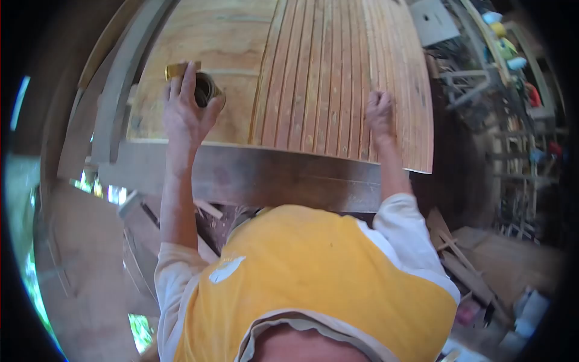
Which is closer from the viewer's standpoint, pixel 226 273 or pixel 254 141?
pixel 226 273

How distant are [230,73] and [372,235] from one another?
19.11 inches

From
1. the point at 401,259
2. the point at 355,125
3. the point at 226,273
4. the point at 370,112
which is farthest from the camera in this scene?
the point at 355,125

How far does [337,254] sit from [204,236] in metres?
1.252

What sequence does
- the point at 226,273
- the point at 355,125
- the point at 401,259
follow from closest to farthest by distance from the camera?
1. the point at 401,259
2. the point at 226,273
3. the point at 355,125

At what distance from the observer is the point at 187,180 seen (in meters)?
0.300

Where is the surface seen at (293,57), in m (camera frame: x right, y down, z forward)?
(0.008, -0.340, 0.428)

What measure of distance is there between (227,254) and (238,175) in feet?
0.879

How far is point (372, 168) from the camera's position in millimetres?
574

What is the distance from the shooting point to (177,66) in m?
0.214

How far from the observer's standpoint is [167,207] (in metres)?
0.286

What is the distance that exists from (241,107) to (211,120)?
0.503ft

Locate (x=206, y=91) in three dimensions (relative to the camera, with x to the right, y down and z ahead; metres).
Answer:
(-0.159, -0.170, 0.295)

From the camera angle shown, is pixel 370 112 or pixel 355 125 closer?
pixel 370 112

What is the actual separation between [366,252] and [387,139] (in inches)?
12.46

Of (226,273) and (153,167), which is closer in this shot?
(226,273)

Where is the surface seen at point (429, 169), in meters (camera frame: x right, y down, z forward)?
(0.484, -0.044, 0.515)

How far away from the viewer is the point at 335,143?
1.516ft

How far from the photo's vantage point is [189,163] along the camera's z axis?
29.0 centimetres

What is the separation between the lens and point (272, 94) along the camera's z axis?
429 mm

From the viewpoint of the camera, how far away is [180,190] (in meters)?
0.288

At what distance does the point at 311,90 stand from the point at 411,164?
38.5 cm

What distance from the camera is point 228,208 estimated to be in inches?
51.28
